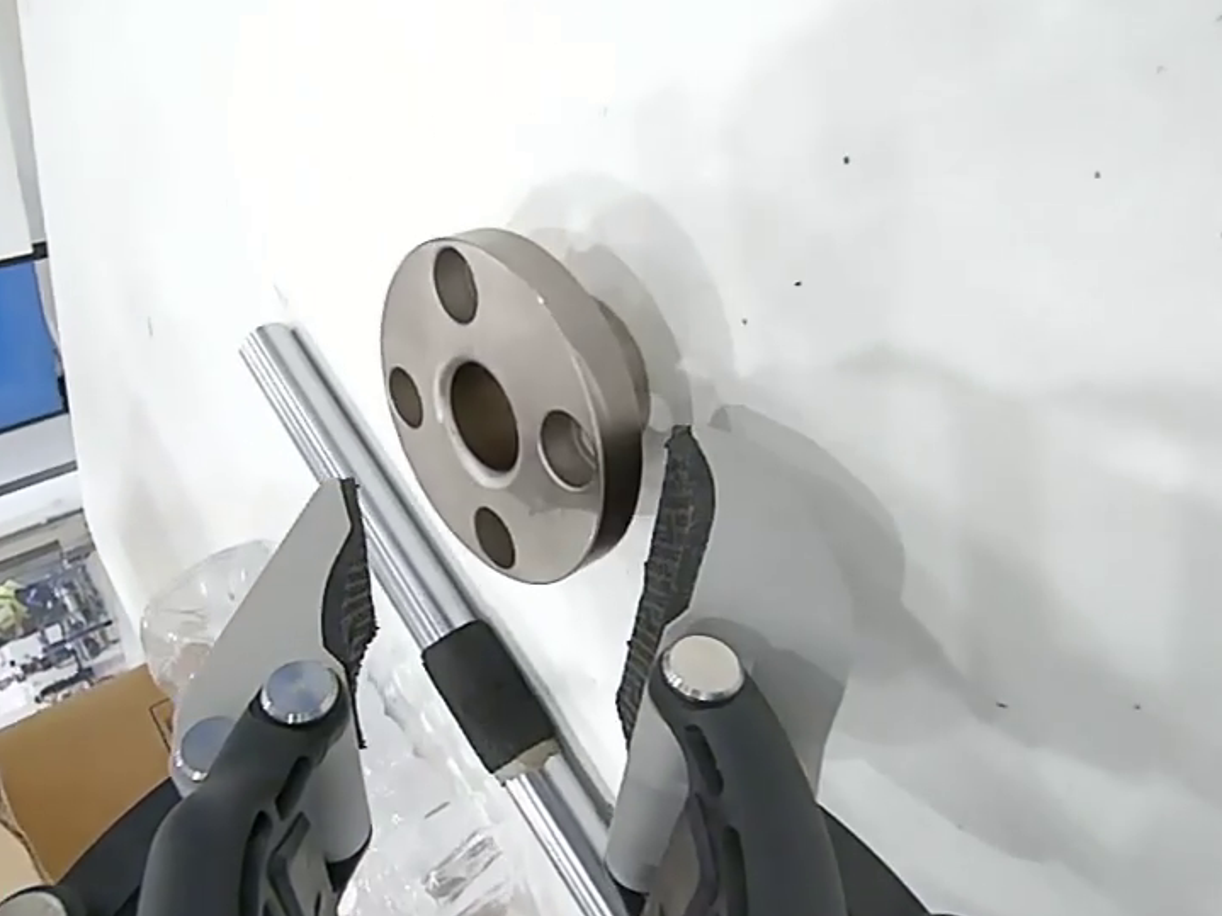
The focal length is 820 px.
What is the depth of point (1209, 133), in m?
0.061
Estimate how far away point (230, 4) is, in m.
0.191
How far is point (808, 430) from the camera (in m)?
0.104
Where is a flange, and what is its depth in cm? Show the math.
Pixel: (517, 405)
Opposite edges: (465, 233), (578, 572)
Apparent size = √((578 - 465)² + (572 - 233)²) = 357 px
Real size ≈ 5.1 cm
Distance from the camera = focal length × real size / apparent size = 820 × 5.1 / 357 = 11.7 cm
